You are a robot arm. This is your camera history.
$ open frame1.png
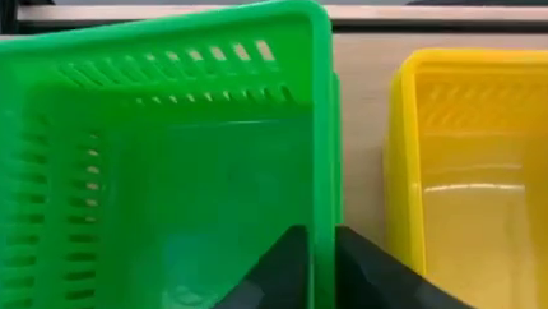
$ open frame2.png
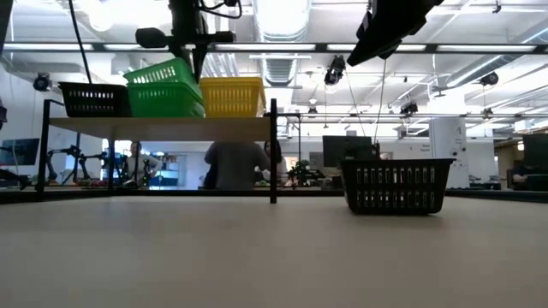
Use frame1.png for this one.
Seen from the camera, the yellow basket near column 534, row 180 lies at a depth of 213 mm.
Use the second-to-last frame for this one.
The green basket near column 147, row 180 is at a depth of 172 mm.
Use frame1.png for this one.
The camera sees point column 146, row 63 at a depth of 138 mm.
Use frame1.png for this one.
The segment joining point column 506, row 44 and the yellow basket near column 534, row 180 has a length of 86 mm.
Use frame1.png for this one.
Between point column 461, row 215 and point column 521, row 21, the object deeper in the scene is point column 521, row 21.
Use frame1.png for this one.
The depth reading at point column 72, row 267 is 153 mm.
